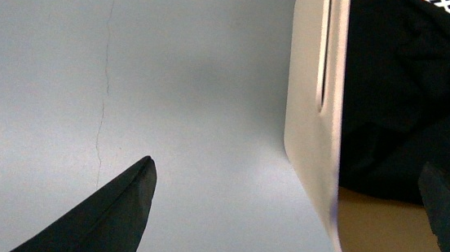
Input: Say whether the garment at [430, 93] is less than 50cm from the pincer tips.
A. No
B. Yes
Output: B.
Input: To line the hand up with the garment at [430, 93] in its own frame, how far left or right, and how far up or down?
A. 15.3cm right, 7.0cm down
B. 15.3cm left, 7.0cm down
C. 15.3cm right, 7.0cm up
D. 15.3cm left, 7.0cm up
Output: A.
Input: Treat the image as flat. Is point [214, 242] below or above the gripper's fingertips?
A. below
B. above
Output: A.
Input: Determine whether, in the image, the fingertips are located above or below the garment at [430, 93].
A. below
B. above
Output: A.
